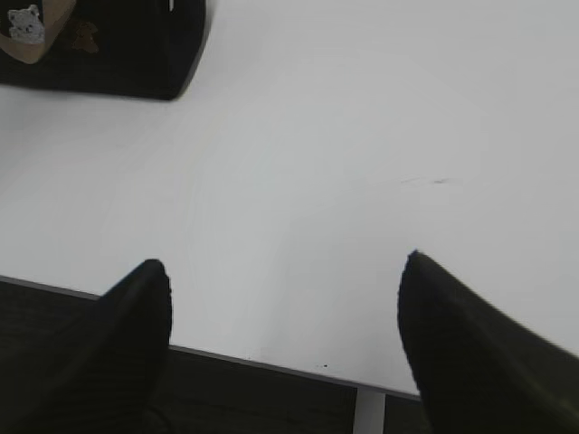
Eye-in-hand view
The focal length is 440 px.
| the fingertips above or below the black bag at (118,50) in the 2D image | below |
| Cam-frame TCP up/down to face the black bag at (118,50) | up |
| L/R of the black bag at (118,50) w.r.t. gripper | left |
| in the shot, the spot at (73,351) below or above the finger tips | below |
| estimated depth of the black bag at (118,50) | 41.5 centimetres |
